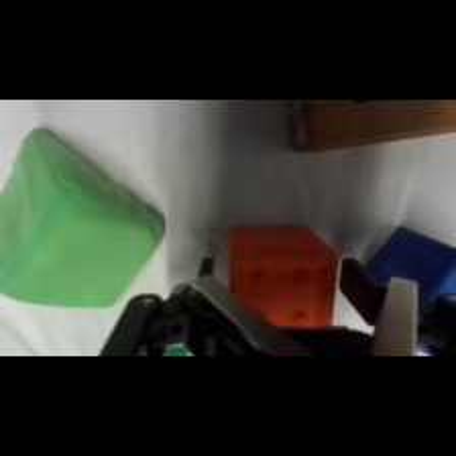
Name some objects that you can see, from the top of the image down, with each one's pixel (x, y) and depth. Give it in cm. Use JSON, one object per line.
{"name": "brown wooden box", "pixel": [316, 125], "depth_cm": 12.0}
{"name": "green fabric bag", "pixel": [72, 237], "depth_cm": 12.7}
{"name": "blue block", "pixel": [412, 255], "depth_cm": 15.1}

